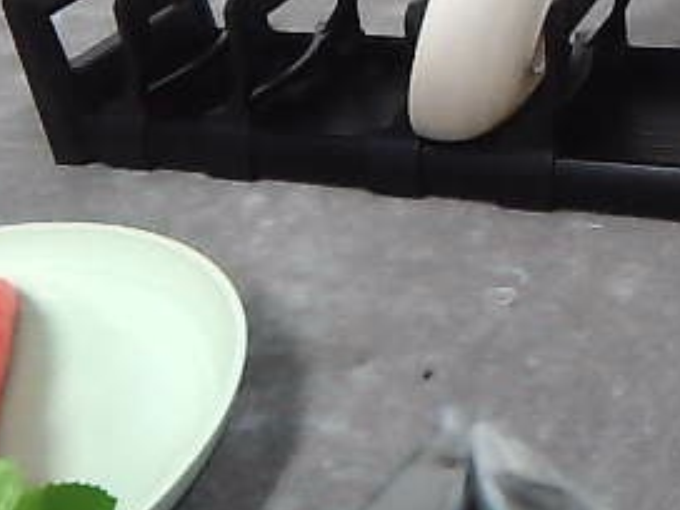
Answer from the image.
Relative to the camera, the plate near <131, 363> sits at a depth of 15 inches.
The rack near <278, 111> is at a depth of 20 inches.
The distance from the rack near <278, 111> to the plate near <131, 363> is 6 inches.
